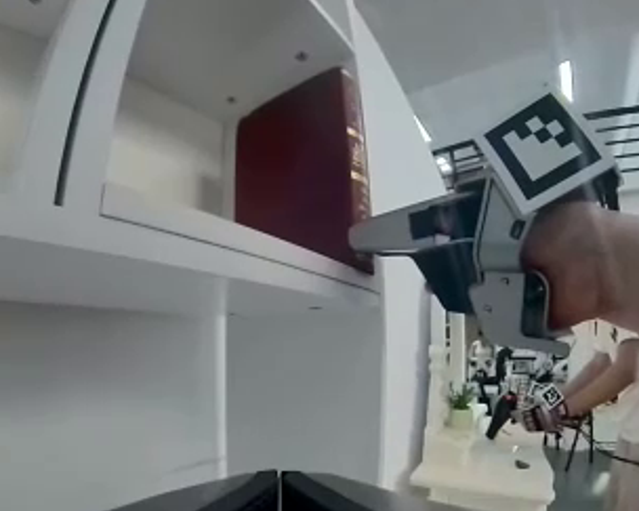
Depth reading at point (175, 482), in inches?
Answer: 13.5
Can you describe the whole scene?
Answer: A white shelf unit fills the left side, with a dark red book with gold markings on its spine standing in one compartment. On the right, a hand-held gripper bearing a black-and-white square marker reaches toward the shelf. In the background, another person's arms are at work near a pale table with a small potted plant, in a bright room with ceiling lights.
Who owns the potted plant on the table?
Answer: The photo can't tell us that.
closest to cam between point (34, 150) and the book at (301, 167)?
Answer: point (34, 150)
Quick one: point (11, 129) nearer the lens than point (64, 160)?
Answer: no
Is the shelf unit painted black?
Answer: No, it's white.
